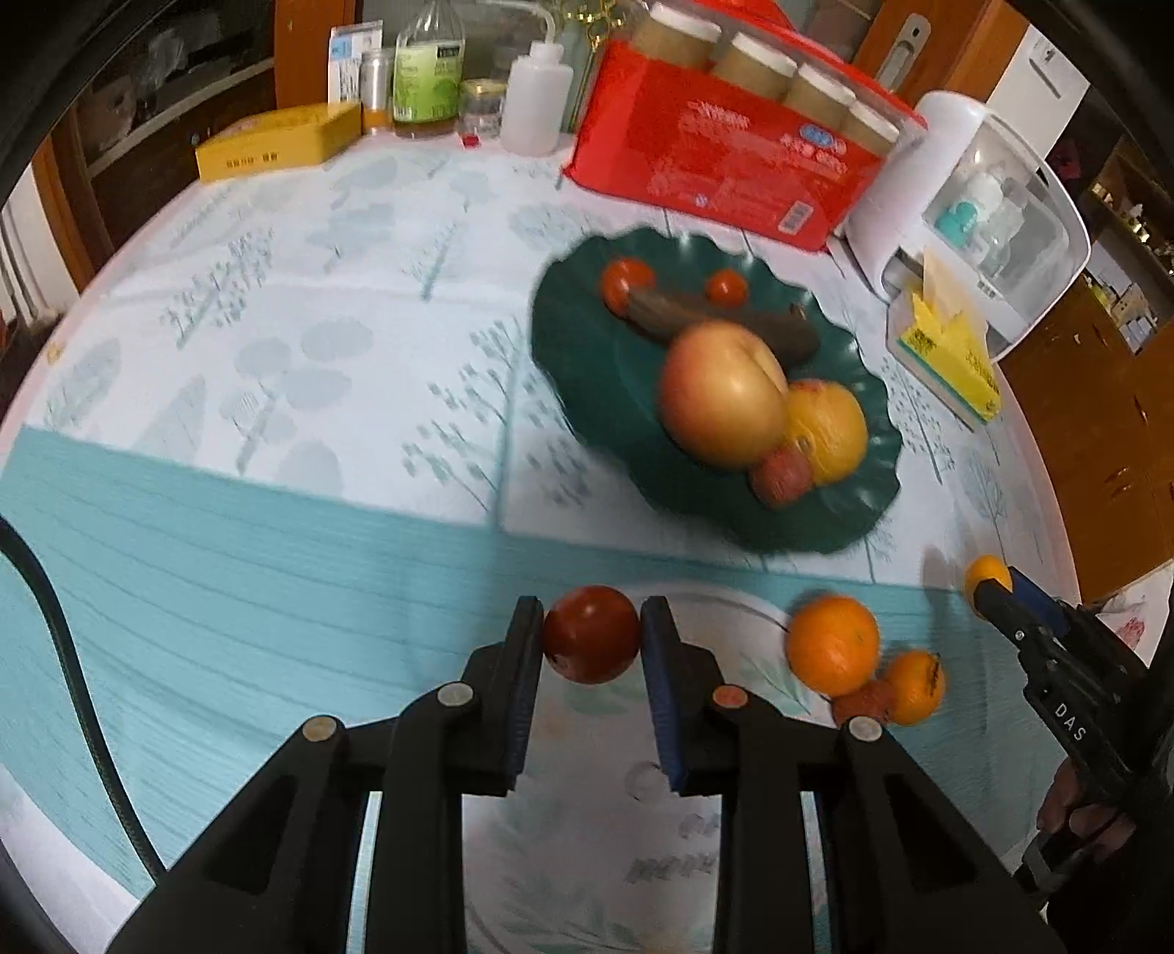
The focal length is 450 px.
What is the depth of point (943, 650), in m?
0.208
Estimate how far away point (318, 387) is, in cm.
19.3
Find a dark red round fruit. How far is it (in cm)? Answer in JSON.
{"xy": [591, 633], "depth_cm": 10.7}
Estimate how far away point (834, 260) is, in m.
0.404
